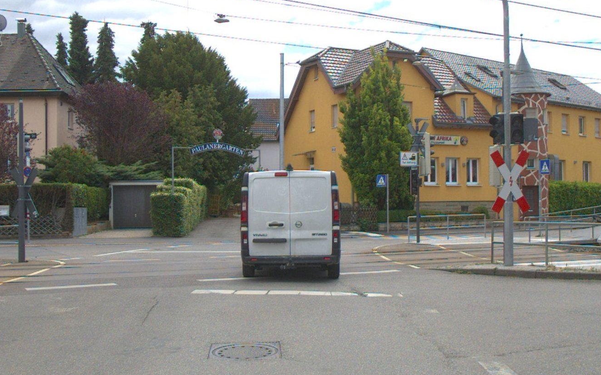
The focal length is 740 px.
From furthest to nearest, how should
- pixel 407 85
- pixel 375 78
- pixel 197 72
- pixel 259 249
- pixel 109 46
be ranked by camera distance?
pixel 109 46 > pixel 197 72 > pixel 407 85 > pixel 375 78 > pixel 259 249

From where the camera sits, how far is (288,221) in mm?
12956

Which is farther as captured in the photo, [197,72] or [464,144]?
[197,72]

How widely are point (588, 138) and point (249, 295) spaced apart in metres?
51.9

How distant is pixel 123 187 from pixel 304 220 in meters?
27.5

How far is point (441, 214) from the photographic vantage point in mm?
43734

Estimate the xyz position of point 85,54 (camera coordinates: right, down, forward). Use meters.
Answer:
(-19.97, -11.78, 67.90)

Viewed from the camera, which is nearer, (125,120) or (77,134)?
(125,120)

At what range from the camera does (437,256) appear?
20.4 m

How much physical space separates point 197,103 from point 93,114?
26.7ft

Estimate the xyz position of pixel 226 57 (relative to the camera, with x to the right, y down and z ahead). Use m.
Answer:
(-5.67, -9.56, 56.59)

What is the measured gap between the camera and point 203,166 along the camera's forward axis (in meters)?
48.5

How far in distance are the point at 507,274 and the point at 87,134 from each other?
127 feet

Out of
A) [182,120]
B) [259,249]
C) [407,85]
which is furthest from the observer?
[182,120]

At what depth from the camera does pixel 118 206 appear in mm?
38789

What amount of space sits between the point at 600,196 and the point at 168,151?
3048 cm

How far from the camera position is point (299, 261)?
12905 millimetres

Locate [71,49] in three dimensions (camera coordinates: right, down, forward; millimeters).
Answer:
(-21515, -12452, 68762)

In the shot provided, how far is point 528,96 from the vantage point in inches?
1895

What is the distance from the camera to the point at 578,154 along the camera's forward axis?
5640 centimetres

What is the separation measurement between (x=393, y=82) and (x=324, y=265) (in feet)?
92.5

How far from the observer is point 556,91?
57.8 meters

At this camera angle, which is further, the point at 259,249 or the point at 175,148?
the point at 175,148
